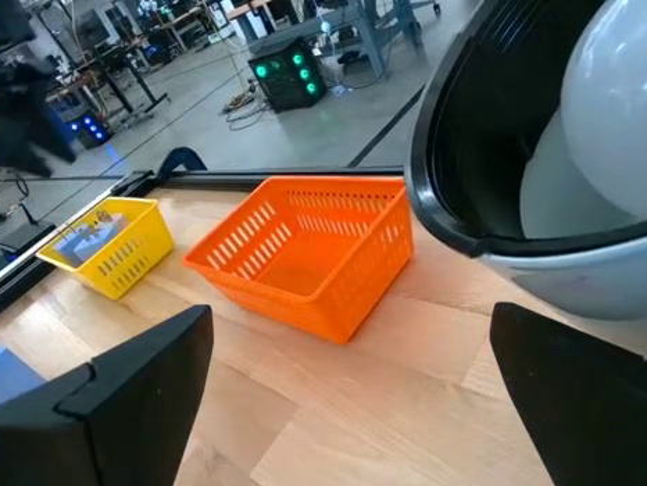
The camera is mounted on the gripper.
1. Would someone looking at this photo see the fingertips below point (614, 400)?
No.
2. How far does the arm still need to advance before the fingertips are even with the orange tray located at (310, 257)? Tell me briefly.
Something like 247 mm.
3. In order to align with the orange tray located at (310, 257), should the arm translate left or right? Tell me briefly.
Pretty sure it's left.
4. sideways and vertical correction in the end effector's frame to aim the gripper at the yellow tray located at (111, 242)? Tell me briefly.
Move 211 mm left and 95 mm down.
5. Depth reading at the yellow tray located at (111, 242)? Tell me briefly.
It's about 441 mm away.
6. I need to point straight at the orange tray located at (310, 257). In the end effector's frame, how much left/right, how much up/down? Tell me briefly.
Shift 15 mm left and 82 mm down.
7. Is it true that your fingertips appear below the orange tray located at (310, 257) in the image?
Yes.
